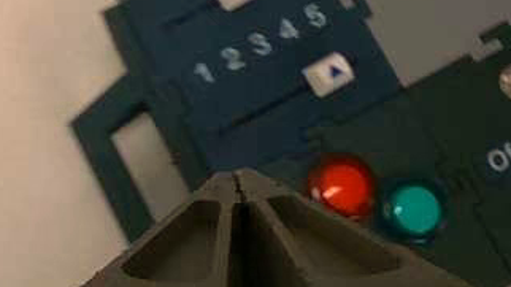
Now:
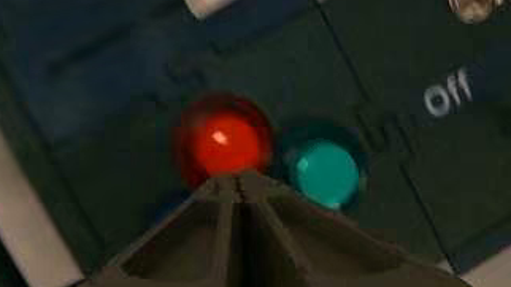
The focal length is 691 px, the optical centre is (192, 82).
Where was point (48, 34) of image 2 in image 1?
[218, 108]
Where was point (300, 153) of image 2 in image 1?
[396, 196]
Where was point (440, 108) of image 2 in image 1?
[500, 165]
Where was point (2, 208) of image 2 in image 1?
hidden
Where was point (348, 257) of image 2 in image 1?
on the gripper
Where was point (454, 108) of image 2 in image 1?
out of view
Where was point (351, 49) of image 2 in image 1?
[430, 122]
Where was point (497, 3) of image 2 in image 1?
out of view
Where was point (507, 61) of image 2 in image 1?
out of view
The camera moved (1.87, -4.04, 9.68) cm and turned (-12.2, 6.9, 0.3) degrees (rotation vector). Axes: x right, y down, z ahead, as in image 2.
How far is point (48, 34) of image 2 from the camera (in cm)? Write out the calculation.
Same point in image 1: (218, 108)
Lens distortion: small
Corrected for the turn = (218, 108) rotated by (12.2, -6.9, -0.3) degrees = (134, -41)
Parallax in x = 134 - 48 = 86 px
Pixels from centre = 134 - 192 = -58 px
Depth = (focal length * move right - pixels from centre * move ahead) / parallax = (691 * 1.87 - (-58) * 9.68) / 86 = (1292.17 - (-561.44)) / 86 = 1853.61 / 86 = 21.6 cm
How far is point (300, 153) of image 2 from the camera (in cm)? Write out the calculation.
Same point in image 1: (396, 196)
Lens distortion: small
Corrected for the turn = (396, 196) rotated by (12.2, -6.9, -0.3) degrees = (306, 46)
Parallax in y = 46 - 153 = -107 px
Pixels from centre = 46 - 82 = -36 px
Depth = (focal length * move down - pixels from centre * move ahead) / parallax = (691 * (-4.04) - (-36) * 9.68) / (-107) = (-2791.64 - (-348.48)) / (-107) = -2443.16 / (-107) = 22.8 cm
